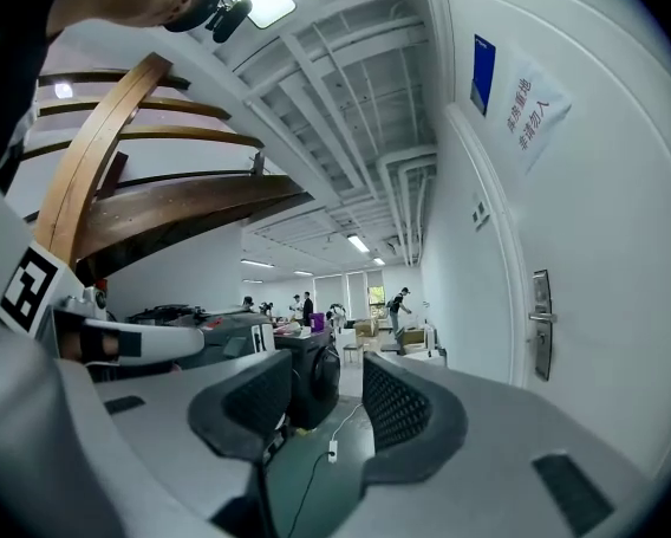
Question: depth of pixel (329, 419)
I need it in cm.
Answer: I'd estimate 137.8 cm.

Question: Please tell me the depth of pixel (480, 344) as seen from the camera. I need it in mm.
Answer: Pixel (480, 344) sits about 929 mm away.

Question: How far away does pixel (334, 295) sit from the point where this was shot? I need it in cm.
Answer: I'd estimate 470.8 cm.

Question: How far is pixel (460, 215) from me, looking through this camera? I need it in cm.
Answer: About 109.2 cm from the camera.

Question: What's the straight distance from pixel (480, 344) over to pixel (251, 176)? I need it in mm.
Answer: It's about 1939 mm.

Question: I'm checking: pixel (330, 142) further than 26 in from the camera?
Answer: yes

